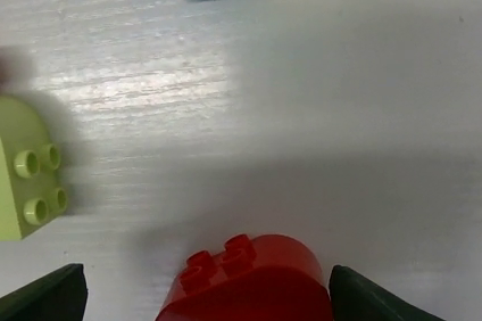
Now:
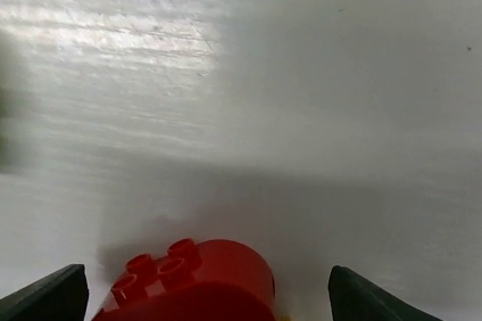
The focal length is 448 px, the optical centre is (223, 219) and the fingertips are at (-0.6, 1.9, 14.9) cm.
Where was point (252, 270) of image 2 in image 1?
[303, 255]
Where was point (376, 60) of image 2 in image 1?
[378, 49]
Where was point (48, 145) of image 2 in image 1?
[111, 182]
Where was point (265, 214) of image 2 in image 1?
[305, 205]
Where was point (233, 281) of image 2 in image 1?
[287, 264]
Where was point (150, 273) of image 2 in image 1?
[211, 266]
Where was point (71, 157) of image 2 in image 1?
[132, 188]
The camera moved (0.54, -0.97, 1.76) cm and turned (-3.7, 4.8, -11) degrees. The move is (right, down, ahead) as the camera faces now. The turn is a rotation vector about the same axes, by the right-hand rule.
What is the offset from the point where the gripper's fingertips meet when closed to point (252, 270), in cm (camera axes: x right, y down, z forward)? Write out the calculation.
In image 1: (303, 255)
Lens distortion: small
Corrected for the turn = (303, 255) rotated by (3.7, -4.8, 11) degrees = (259, 237)
Shift in y = 237 − 270 = -33 px
Pixels from centre = 237 − 219 = 18 px
Depth = (focal length × move down − pixels from centre × move ahead) / shift = (448 × (-0.97) − 18 × 1.76) / (-33) = (-434.56 − 31.68) / (-33) = -466.24 / (-33) = 14.1 cm
Right of the camera = (x − centre x) × depth / focal length = (252 − 223) × 14.1 / 448 = 0.9 cm
Down from the camera = (y − centre y) × depth / focal length = (270 − 219) × 14.1 / 448 = 1.6 cm
From the fingertips = (right, down, depth) − fingertips = (0.9, 1.6, 14.1) − (-0.6, 1.9, 14.9) = (1.5, -0.3, -0.8) cm
Between the fingers? yes
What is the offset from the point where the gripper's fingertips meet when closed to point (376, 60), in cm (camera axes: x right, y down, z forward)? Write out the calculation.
In image 1: (378, 49)
Lens distortion: small
Corrected for the turn = (378, 49) rotated by (3.7, -4.8, 11) degrees = (372, 50)
Shift in y = 50 − 60 = -10 px
Pixels from centre = 50 − 219 = -169 px
Depth = (focal length × move down − pixels from centre × move ahead) / shift = (448 × (-0.97) − (-169) × 1.76) / (-10) = (-434.56 − (-297.44)) / (-10) = -137.12 / (-10) = 13.7 cm
Right of the camera = (x − centre x) × depth / focal length = (376 − 223) × 13.7 / 448 = 4.7 cm
Down from the camera = (y − centre y) × depth / focal length = (60 − 219) × 13.7 / 448 = -4.9 cm
From the fingertips = (right, down, depth) − fingertips = (4.7, -4.9, 13.7) − (-0.6, 1.9, 14.9) = (5.3, -6.8, -1.2) cm
Between the fingers? no
